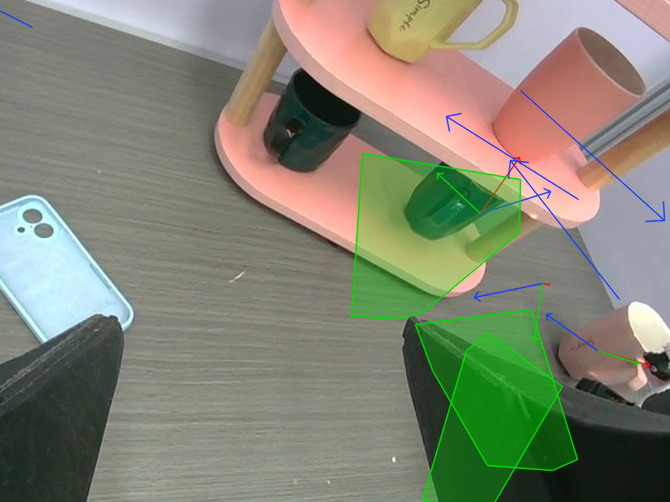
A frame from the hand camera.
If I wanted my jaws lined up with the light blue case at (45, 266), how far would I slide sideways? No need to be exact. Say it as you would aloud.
one hundred ninety-one millimetres left
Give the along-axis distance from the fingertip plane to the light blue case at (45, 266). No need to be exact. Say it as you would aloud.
one hundred ninety-one millimetres
